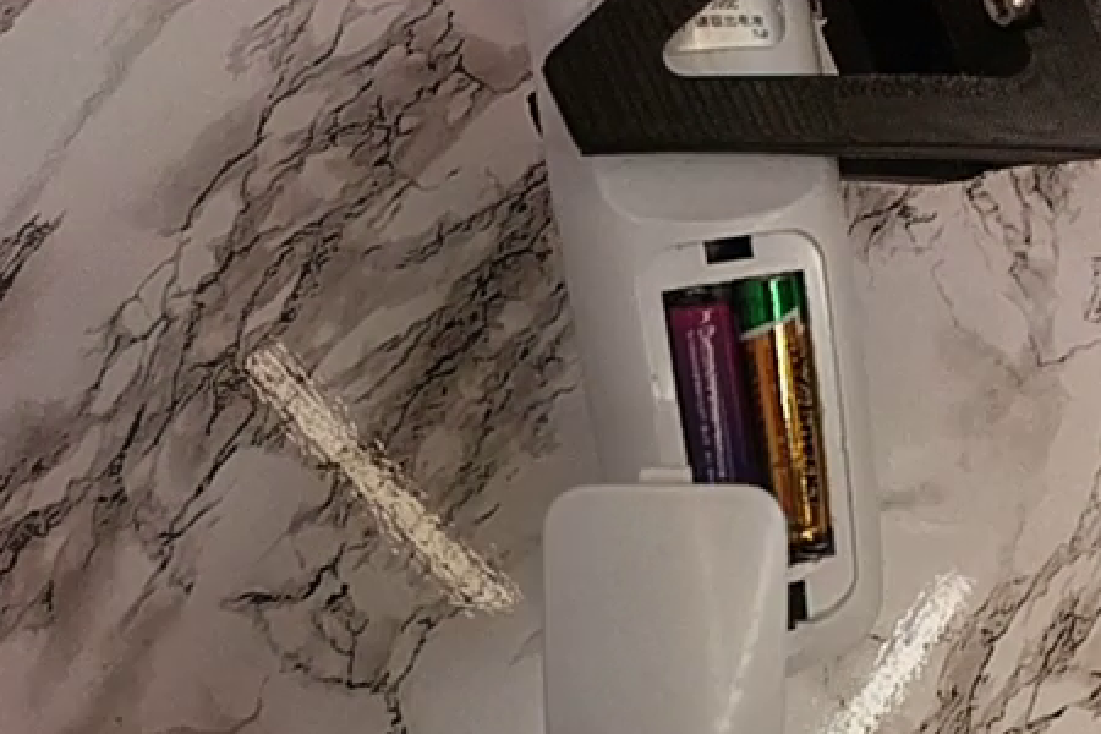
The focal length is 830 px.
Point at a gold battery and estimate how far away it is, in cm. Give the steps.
Location: (769, 304)
Opposite edges: (766, 280), (811, 555)
Size in the image = sqrt((811 - 766)**2 + (555 - 280)**2) = 279 px
True size ~ 4.2 cm
Depth = focal length * true size / size in the image = 830 * 4.2 / 279 = 12.5 cm
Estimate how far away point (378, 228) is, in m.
0.220
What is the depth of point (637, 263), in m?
0.115
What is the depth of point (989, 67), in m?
0.103
